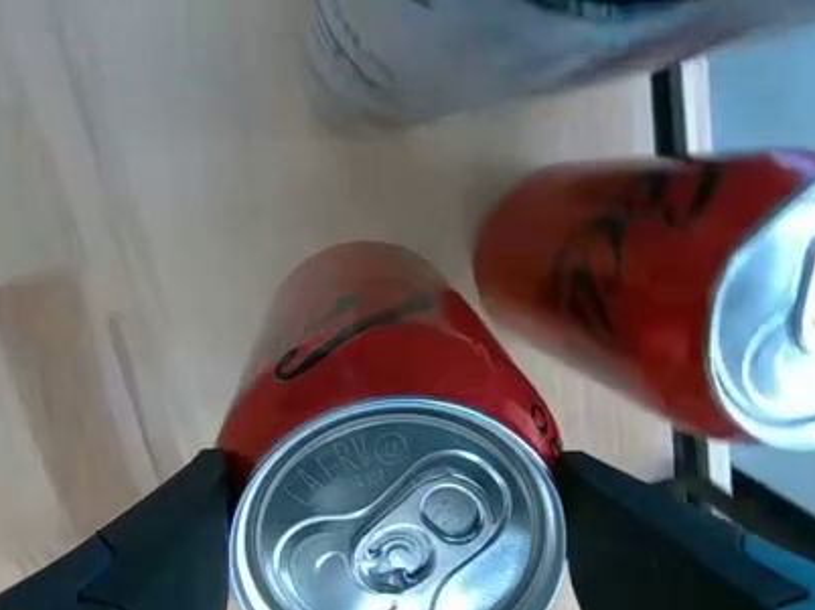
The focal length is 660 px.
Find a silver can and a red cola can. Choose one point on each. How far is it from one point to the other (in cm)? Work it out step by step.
Silver can: pixel (398, 564), depth ≈ 10.4 cm
Red cola can: pixel (730, 280), depth ≈ 12.3 cm
Offset in the image plane ≈ 8.0 cm
Depth offset = 12.3 - 10.4 = 1.9 cm
Straight-line distance = √(offset in the image plane² + depth offset²) = √(8.0² + 1.9²) = 8.2 cm
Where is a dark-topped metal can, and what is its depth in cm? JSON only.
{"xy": [388, 434], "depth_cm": 9.6}
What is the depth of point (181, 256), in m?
0.232
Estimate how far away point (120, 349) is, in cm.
28.0
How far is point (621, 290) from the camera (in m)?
0.149
